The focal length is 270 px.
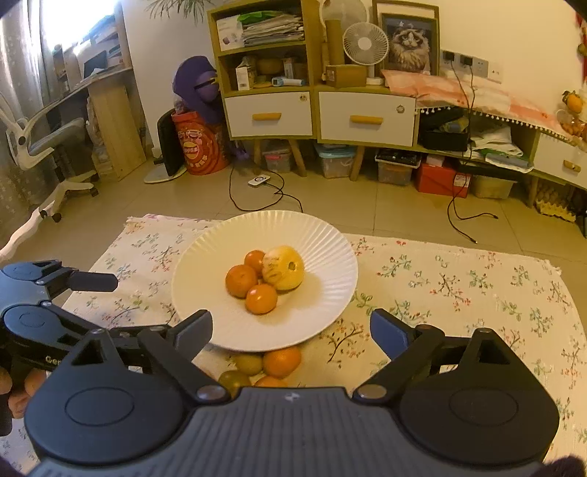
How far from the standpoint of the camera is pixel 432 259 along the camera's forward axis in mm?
336

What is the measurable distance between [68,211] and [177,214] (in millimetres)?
991

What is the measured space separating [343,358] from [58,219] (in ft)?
6.07

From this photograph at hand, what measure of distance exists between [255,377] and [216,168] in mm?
1262

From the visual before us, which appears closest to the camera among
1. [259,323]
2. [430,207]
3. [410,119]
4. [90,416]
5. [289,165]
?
[90,416]

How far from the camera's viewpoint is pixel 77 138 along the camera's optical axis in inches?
52.24

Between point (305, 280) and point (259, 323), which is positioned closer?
point (259, 323)

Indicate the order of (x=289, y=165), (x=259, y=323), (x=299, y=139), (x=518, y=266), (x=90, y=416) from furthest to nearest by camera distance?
(x=289, y=165) > (x=299, y=139) > (x=518, y=266) > (x=259, y=323) > (x=90, y=416)

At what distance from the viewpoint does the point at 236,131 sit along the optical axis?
43.01 inches

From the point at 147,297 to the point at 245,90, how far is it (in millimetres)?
961

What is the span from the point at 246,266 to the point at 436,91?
0.94 meters

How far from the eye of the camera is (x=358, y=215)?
3.159ft

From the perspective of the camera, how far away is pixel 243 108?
1010 millimetres

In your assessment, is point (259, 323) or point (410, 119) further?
point (410, 119)

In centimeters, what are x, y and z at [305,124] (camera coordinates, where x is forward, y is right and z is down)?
(99.6, 5.5, -49.2)

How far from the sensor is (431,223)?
89.5 centimetres

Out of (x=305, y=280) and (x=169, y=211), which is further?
(x=169, y=211)

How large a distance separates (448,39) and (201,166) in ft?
4.42

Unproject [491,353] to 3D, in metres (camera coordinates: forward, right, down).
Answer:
(0.067, 0.066, 0.034)

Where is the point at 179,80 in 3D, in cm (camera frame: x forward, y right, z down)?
(96.1, -48.8, -73.9)

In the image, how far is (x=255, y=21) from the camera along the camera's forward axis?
0.75 metres

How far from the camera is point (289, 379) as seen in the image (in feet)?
0.79

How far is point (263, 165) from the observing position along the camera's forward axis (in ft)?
4.14
